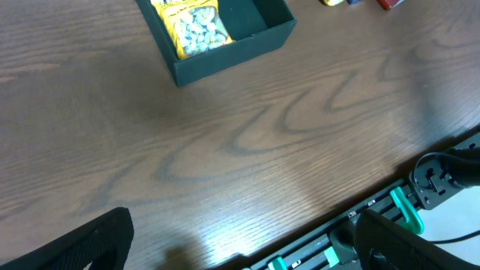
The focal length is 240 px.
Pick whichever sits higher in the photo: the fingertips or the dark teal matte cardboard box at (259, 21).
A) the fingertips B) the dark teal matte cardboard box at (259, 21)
B

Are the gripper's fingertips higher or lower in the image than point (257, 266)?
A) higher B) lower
A

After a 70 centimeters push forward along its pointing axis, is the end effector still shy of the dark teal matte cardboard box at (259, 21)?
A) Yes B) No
B

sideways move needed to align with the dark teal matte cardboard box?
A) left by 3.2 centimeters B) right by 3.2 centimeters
B

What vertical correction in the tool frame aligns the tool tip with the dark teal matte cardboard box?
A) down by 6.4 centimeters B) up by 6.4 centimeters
B

